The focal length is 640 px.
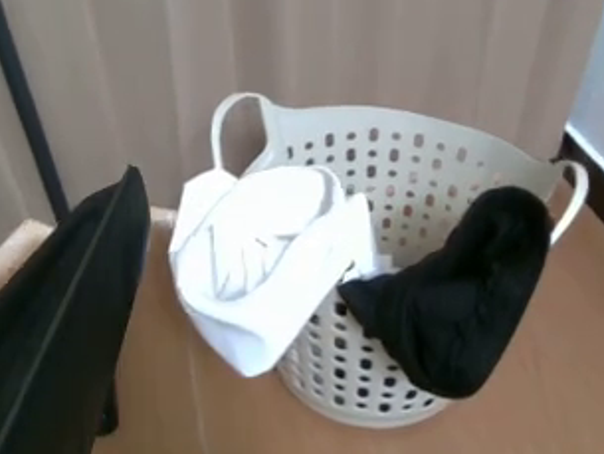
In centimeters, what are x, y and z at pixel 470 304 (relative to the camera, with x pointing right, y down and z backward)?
(17.9, 8.1, -67.2)

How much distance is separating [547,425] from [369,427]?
0.865ft

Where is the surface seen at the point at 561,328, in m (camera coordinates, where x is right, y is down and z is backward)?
(0.437, 0.169, -1.060)

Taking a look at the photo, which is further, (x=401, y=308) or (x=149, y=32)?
(x=149, y=32)

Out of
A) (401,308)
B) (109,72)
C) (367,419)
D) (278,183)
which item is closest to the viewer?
(401,308)

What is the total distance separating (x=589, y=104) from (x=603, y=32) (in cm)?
14.1

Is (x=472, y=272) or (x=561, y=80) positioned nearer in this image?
(x=472, y=272)

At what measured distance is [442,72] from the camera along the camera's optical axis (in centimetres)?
118.3

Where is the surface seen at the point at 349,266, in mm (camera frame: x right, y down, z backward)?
(52, 41, -676)

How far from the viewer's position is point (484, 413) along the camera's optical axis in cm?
94.6

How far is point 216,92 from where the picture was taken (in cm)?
110.6

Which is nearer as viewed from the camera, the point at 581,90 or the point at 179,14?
the point at 179,14

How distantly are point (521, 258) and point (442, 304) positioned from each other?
97 mm

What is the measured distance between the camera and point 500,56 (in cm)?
118.4

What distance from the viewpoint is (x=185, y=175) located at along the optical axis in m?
1.178

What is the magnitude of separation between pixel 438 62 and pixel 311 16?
10.74 inches

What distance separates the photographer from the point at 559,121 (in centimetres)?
130.1

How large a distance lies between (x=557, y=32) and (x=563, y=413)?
2.245ft

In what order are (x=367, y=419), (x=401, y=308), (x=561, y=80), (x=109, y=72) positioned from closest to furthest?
(x=401, y=308) → (x=367, y=419) → (x=109, y=72) → (x=561, y=80)

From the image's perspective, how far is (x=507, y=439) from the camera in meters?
0.916

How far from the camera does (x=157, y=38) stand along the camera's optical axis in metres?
1.000

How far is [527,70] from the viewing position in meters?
1.227

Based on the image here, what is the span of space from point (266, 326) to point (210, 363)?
37.7 cm
